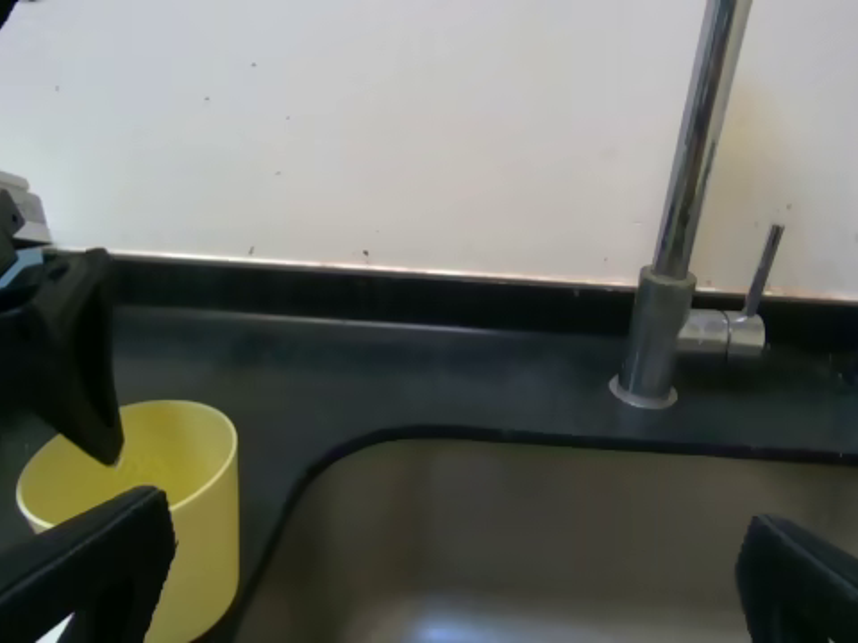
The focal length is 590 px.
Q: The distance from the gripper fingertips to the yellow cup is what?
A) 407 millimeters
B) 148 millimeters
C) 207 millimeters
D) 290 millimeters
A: C)
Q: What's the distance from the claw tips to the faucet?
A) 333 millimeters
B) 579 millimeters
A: A)
